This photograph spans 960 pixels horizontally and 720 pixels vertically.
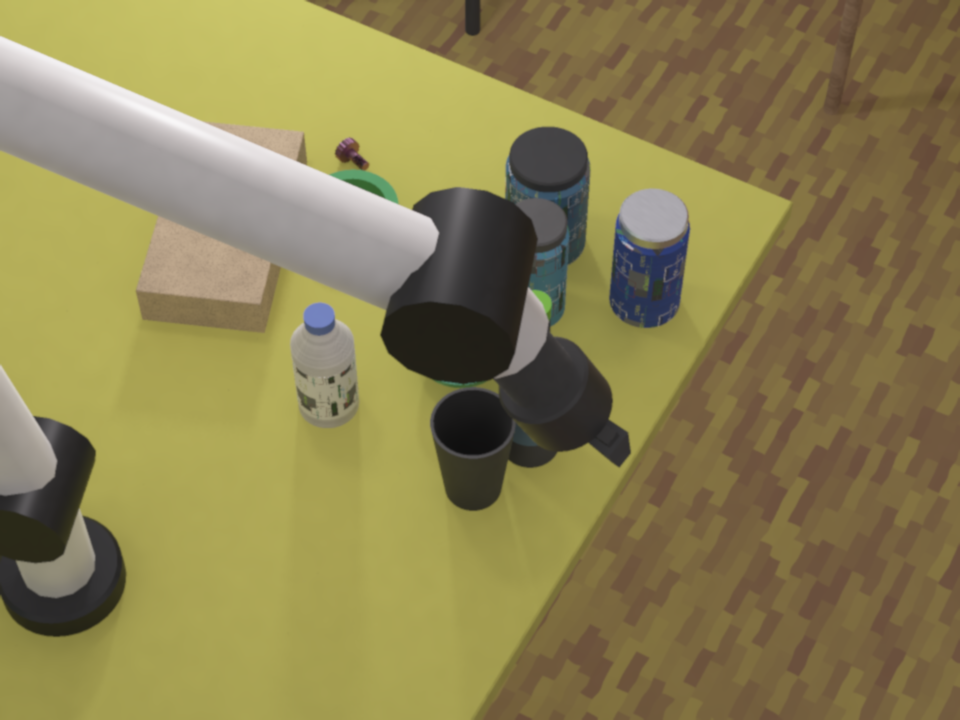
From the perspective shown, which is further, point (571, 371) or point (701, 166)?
point (701, 166)

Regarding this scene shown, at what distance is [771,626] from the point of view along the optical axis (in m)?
2.88

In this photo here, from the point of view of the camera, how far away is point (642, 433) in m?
1.96

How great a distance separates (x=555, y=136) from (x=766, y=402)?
1211mm

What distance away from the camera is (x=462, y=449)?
1914mm

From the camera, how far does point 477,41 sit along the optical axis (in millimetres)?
3576

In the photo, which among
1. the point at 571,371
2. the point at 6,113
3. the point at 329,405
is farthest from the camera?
the point at 329,405

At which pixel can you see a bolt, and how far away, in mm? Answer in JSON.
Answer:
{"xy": [351, 153], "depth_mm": 2149}

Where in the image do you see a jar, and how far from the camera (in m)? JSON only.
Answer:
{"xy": [649, 258], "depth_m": 1.933}

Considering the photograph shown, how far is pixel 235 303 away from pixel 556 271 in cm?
33.1

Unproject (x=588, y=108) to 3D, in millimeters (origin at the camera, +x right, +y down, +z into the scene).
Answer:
(194, -450, 3479)

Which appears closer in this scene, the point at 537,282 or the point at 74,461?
the point at 74,461

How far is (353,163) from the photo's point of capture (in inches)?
85.30

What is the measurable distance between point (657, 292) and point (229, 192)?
0.81 meters

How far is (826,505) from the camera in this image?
299.8 centimetres

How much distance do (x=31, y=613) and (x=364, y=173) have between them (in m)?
0.62

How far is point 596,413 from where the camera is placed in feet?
4.66

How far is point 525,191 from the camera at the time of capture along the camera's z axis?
1.98 meters

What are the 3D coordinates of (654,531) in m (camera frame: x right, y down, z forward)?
(0.266, 0.262, 2.971)
